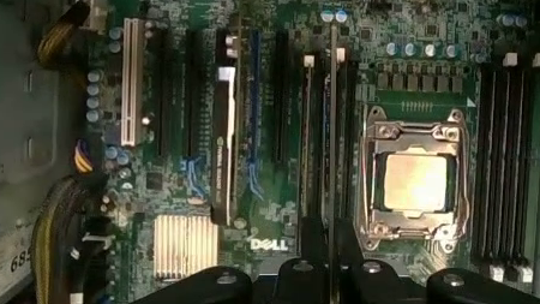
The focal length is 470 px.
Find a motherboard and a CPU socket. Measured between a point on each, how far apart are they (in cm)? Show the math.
Motherboard: pixel (258, 100), depth ≈ 33.1 cm
CPU socket: pixel (413, 196), depth ≈ 32.8 cm
Offset in the image plane ≈ 12.7 cm
Depth offset = 33.1 - 32.8 = 0.3 cm
Distance = sqrt(offset in the image plane^2 + depth offset^2) = sqrt(12.7^2 + 0.3^2) = 12.7 cm
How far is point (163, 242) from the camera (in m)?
0.326
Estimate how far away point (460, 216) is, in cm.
33.1
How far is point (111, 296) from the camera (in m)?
0.335
